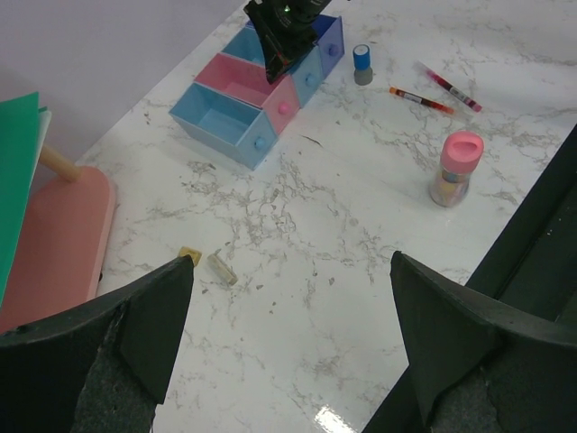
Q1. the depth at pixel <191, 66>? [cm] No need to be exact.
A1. Looks like 75 cm.

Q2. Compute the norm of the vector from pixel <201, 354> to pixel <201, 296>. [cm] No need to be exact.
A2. I'd say 8 cm.

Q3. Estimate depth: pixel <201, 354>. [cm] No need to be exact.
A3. About 49 cm.

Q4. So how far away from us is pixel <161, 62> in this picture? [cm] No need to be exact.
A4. Pixel <161, 62> sits about 74 cm away.

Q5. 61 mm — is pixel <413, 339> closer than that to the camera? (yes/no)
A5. no

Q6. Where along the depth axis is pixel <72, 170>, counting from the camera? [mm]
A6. I'd estimate 629 mm.

